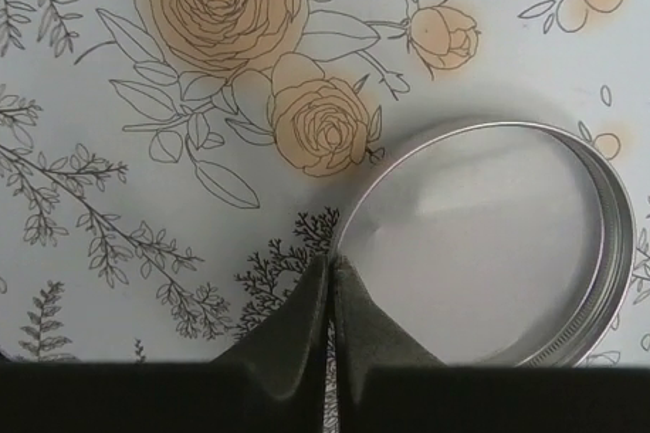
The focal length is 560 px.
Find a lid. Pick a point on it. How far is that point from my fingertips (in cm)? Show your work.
Where the fingertips would meet: pixel (331, 269), depth ≈ 14.9 cm
Lid: pixel (488, 237), depth ≈ 16.2 cm
Ahead = object depth - fingertip depth = 16.2 - 14.9 = 1.3 cm
Right of the fingertips ≈ 4.6 cm
Down from the fingertips ≈ -0.8 cm
Straight-line distance = √(ahead² + right² + down²) = √(1.3² + 4.6² + (-0.8)²) = 4.8 cm
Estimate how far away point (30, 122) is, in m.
0.143
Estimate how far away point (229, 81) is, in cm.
14.5
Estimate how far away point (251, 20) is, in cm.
14.1
